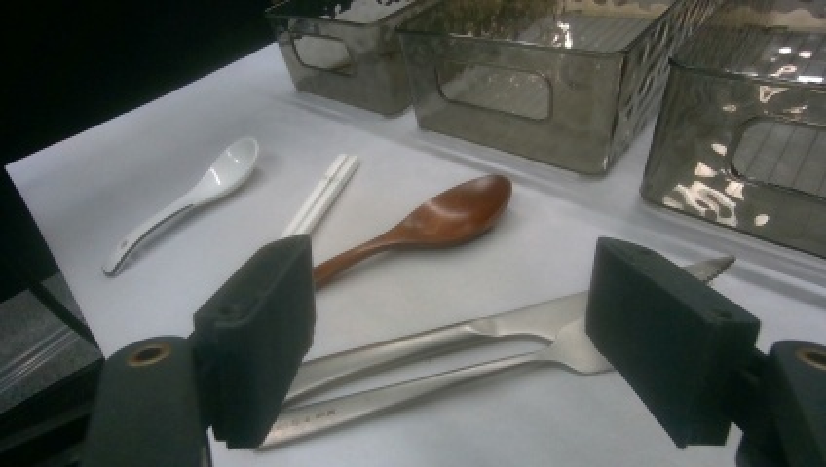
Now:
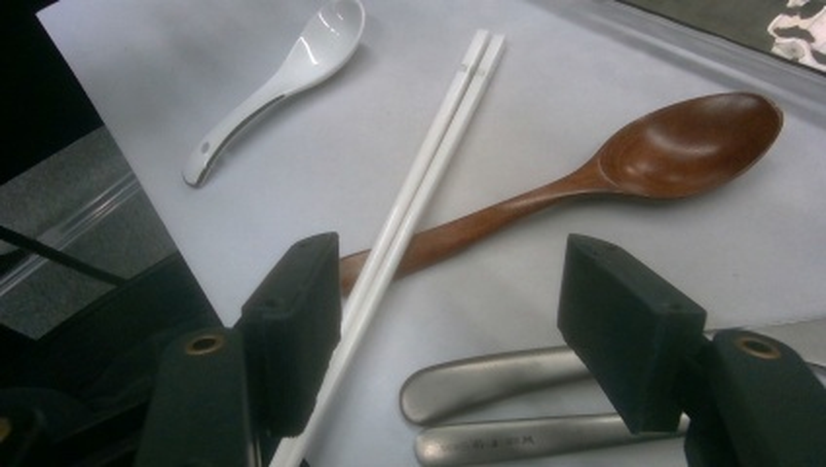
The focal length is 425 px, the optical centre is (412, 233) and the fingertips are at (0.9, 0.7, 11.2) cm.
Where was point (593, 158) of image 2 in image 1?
[402, 222]
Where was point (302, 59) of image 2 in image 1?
[210, 181]
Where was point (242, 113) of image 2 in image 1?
[158, 218]
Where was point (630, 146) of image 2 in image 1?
[427, 213]
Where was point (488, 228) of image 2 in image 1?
[330, 274]
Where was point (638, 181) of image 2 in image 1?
[430, 235]
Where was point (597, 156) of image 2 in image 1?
[404, 220]
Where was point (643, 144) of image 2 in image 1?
[435, 211]
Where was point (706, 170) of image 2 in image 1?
[470, 222]
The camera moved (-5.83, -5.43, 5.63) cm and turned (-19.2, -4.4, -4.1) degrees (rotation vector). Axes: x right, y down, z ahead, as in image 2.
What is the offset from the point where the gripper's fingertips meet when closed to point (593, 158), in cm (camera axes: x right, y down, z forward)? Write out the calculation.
Same point in image 1: (402, 222)
Lens distortion: small
With the camera's turn undone = (402, 222) rotated by (19.2, 4.4, 4.1) degrees = (442, 73)
Shift in x = 442 - 593 = -151 px
Pixels from centre = 442 - 412 = 30 px
Depth = (focal length · move right - pixels from centre · move ahead) / shift = (425 · (-5.83) - 30 · 5.63) / (-151) = (-2477.75 - 168.9) / (-151) = -2646.65 / (-151) = 17.5 cm
Right of the camera = (x - centre x) · depth / focal length = (593 - 412) · 17.5 / 425 = 7.5 cm
Down from the camera = (y - centre y) · depth / focal length = (158 - 233) · 17.5 / 425 = -3.1 cm
Offset = (right, down, depth) - fingertips = (7.5, -3.1, 17.5) - (0.9, 0.7, 11.2) = (6.6, -3.8, 6.3) cm
Between the fingers? no
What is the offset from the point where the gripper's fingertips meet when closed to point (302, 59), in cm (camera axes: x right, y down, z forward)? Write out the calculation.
Same point in image 1: (210, 181)
Lens distortion: small
With the camera's turn undone = (210, 181) rotated by (19.2, 4.4, 4.1) degrees = (239, 14)
Shift in x = 239 - 302 = -63 px
Pixels from centre = 239 - 412 = -173 px
Depth = (focal length · move right - pixels from centre · move ahead) / shift = (425 · (-5.83) - (-173) · 5.63) / (-63) = (-2477.75 - (-973.99)) / (-63) = -1503.76 / (-63) = 23.9 cm
Right of the camera = (x - centre x) · depth / focal length = (302 - 412) · 23.9 / 425 = -6.2 cm
Down from the camera = (y - centre y) · depth / focal length = (59 - 233) · 23.9 / 425 = -9.8 cm
Offset = (right, down, depth) - fingertips = (-6.2, -9.8, 23.9) - (0.9, 0.7, 11.2) = (-7.1, -10.5, 12.7) cm
Between the fingers? no
